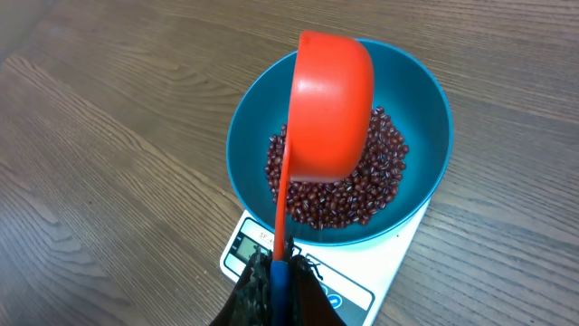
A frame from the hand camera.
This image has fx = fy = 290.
What's the range from the camera to the blue bowl located at (249, 148)? No need to be exact.
Depth: 263 millimeters.
Can you estimate how far the blue bowl located at (249, 148) is from the spot at (357, 240)? No need to be exact.
That's roughly 126 millimeters.
please estimate depth for the orange scoop located at (330, 108)
No need to be exact.
About 103 millimeters.
